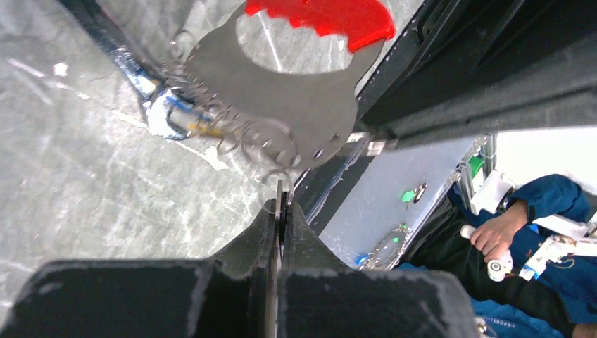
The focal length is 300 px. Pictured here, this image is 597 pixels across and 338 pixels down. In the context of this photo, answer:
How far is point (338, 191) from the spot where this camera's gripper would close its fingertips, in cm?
30.7

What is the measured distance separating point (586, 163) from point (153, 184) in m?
1.202

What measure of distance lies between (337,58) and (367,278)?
322mm

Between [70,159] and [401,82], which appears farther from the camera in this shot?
[70,159]

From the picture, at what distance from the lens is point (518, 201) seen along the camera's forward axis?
2.888 feet

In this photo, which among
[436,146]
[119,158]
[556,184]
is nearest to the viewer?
[119,158]

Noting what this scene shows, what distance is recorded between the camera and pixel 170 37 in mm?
211

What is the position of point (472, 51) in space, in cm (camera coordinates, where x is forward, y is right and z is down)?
(10.1, 5.9, -4.0)

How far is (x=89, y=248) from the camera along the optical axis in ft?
0.808

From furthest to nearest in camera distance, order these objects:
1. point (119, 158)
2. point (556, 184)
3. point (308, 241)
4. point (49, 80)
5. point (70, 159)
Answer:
point (556, 184) > point (119, 158) > point (70, 159) > point (49, 80) > point (308, 241)

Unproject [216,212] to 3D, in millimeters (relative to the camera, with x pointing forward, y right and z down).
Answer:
(318, -85, 43)

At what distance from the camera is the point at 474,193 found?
97.5 centimetres

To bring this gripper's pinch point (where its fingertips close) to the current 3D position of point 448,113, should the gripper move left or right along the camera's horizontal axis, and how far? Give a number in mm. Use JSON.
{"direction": "right", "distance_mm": 54}

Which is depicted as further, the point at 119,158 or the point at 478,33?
the point at 119,158

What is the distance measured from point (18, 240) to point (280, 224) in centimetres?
21.7

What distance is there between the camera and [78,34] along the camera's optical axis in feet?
0.585

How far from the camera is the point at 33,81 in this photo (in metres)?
0.176

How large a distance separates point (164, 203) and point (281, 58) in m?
0.169

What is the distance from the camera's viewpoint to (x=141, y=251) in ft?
0.922

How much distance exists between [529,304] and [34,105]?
1.176 meters

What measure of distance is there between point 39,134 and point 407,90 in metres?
0.218

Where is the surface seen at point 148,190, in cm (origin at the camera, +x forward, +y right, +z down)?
(25.7, -12.6, 1.7)

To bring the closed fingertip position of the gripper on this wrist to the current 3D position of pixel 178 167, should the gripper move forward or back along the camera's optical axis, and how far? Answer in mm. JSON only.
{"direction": "forward", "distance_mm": 116}

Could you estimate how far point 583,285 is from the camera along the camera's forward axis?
32.99 inches

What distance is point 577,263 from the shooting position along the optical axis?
83.7cm

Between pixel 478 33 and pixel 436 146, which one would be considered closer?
pixel 478 33

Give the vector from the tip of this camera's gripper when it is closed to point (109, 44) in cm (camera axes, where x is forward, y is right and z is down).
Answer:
(3.8, -11.1, -9.6)
